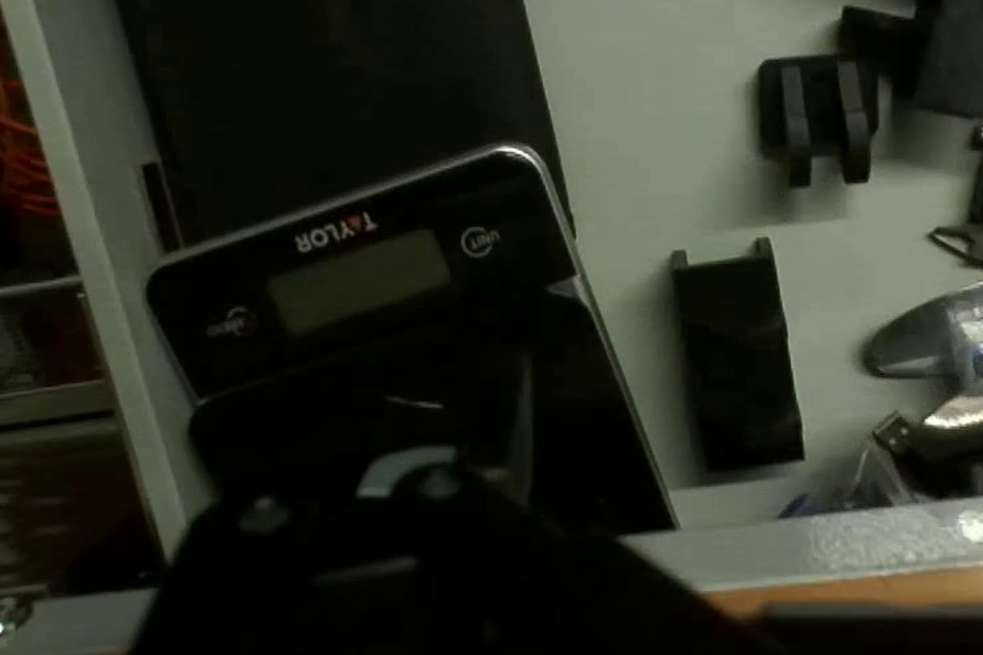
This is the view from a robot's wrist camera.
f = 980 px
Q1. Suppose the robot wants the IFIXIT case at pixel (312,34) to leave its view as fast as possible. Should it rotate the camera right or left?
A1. Right

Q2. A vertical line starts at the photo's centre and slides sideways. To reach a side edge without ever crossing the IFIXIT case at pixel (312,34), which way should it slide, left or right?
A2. Right

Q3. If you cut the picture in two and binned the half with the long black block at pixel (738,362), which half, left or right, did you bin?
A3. Right

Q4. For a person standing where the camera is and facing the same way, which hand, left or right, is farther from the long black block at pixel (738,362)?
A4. Left

